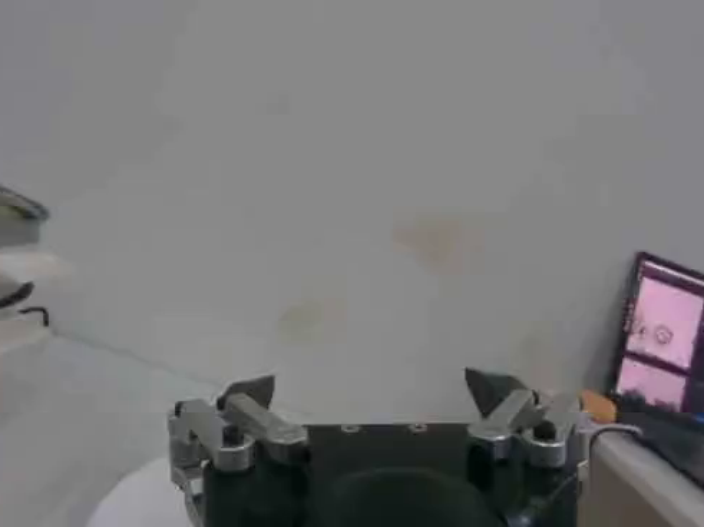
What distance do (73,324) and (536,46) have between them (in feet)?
2.625

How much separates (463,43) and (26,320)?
63.7 cm

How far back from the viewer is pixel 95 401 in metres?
0.558

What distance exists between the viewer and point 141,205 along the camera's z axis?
0.691 meters

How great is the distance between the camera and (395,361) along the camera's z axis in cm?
72.3

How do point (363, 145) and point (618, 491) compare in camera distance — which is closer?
point (618, 491)

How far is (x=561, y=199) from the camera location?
706mm

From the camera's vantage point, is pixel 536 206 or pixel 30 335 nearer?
pixel 30 335

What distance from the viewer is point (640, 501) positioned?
47.2cm

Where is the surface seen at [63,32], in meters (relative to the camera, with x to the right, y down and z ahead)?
(-0.416, -0.334, 0.670)

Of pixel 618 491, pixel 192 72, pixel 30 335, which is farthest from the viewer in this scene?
pixel 192 72

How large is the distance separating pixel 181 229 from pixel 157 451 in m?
0.319

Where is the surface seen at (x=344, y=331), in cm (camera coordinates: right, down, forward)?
(-1.1, 10.4, 71.4)

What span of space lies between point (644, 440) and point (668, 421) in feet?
0.512

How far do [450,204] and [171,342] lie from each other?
0.471 metres

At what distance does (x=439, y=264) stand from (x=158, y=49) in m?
0.513

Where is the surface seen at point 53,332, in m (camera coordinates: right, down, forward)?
(-0.450, 0.105, 0.696)

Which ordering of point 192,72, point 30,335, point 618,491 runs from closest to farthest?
point 30,335 < point 618,491 < point 192,72

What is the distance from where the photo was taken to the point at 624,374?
27.18 inches

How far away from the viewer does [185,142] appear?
67.9 centimetres

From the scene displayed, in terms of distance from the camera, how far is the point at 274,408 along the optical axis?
699mm

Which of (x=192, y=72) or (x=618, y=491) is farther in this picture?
(x=192, y=72)

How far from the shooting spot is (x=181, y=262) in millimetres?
695
